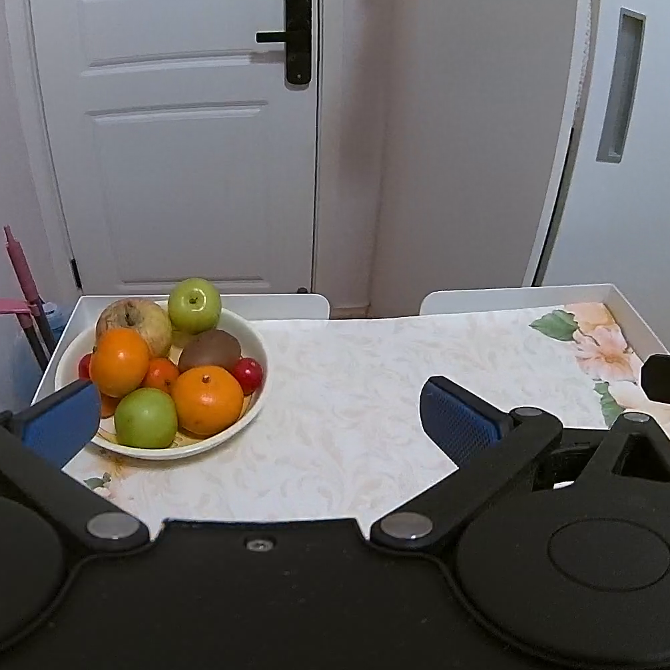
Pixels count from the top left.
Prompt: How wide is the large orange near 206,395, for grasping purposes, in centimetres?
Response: 5.5 cm

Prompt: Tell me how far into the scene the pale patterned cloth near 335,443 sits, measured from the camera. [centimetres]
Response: 40.3 cm

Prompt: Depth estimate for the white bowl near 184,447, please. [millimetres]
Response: 362 mm

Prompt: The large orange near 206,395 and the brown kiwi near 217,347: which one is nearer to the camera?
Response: the large orange

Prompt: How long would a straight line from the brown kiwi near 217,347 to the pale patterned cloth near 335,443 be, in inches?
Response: 5.4 in

